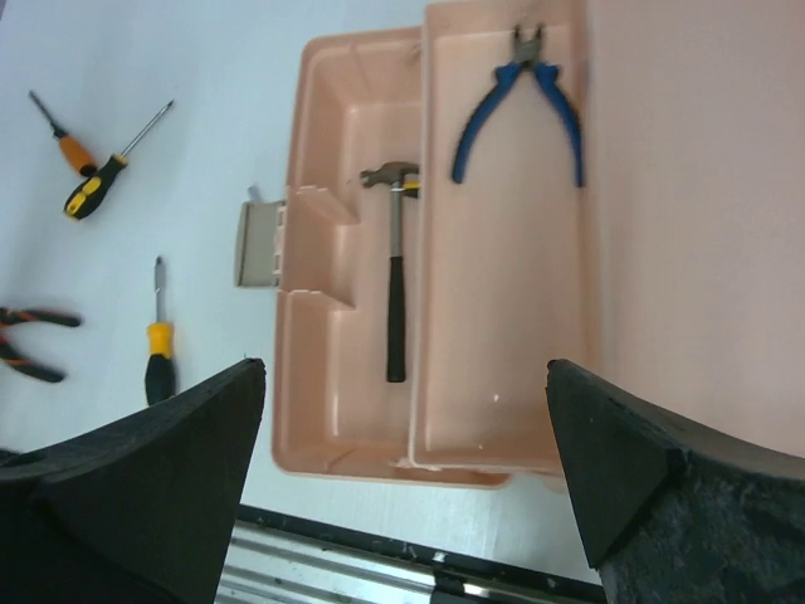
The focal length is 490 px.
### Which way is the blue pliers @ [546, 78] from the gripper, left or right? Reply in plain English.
Right, that's it.

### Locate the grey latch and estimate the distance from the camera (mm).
[262, 246], 479 millimetres

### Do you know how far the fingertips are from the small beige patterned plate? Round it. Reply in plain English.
I don't see a small beige patterned plate.

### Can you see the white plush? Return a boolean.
false

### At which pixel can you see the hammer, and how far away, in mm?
[396, 269], 532 millimetres

